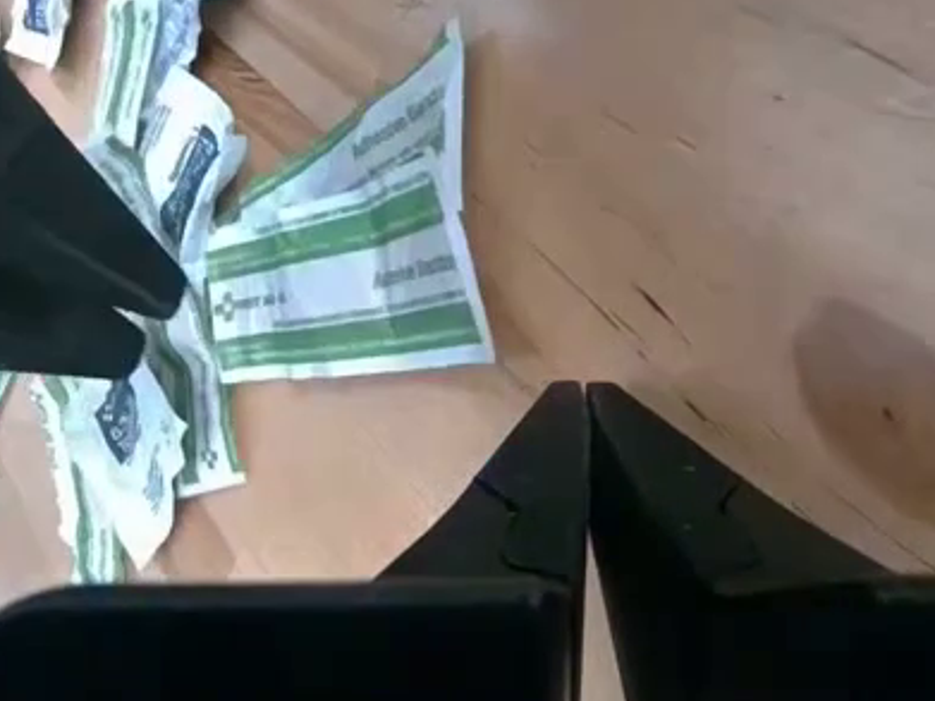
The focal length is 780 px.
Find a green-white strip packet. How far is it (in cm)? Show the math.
Pixel: (343, 281)
Endpoints: (317, 202), (360, 374)
Apparent size = sqrt((360 - 317)^2 + (374 - 202)^2) = 177 px
True size ≈ 3.5 cm
Distance from the camera = focal length * true size / apparent size = 780 * 3.5 / 177 = 15.4 cm
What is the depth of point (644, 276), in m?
0.111
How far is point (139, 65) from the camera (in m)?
0.199
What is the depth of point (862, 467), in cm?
9.2
